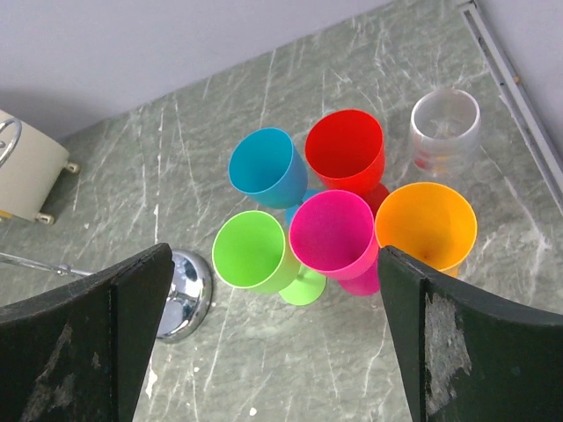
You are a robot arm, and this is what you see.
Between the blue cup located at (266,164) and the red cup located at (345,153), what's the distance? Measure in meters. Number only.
0.102
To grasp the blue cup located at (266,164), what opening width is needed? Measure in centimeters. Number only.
8.3
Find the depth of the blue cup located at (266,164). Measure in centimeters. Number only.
45.0
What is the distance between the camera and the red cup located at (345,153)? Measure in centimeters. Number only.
41.8
